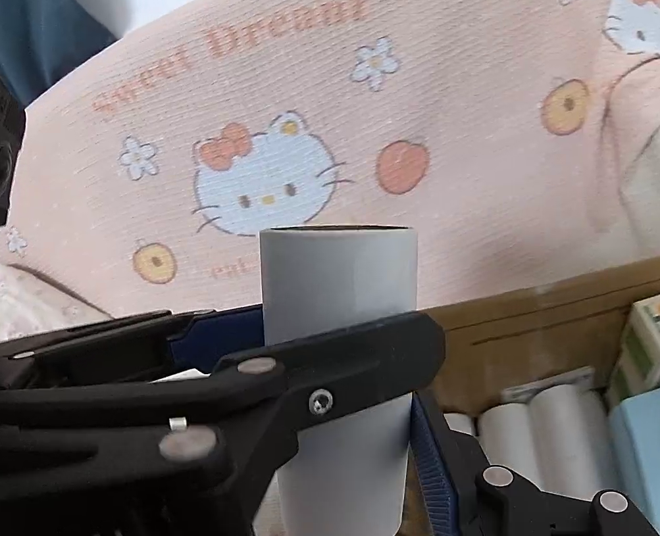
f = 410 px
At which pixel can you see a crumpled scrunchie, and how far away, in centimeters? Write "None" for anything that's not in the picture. None
